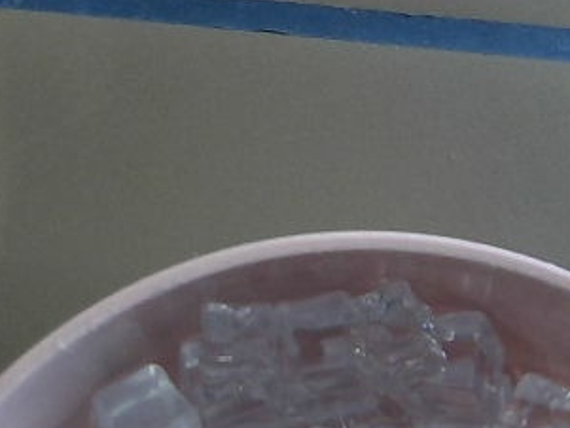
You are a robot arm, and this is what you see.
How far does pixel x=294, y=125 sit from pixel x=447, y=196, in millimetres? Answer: 51 millimetres
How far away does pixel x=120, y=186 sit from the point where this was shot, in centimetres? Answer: 26.2 centimetres
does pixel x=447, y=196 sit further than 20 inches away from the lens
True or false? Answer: False
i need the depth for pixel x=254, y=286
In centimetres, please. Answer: 20.4 centimetres
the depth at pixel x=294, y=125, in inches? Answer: 10.3 inches
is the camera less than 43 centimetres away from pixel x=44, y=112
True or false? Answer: True
